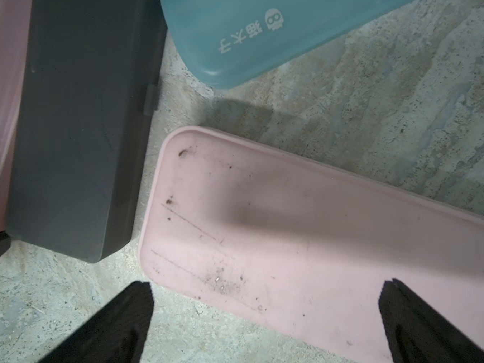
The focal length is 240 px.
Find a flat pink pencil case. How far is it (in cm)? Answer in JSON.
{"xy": [321, 242], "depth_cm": 12.3}
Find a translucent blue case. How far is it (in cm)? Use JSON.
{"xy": [283, 0], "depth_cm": 13.0}
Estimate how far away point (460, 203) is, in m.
0.141
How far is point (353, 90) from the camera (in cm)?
14.4
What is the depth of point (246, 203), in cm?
12.7
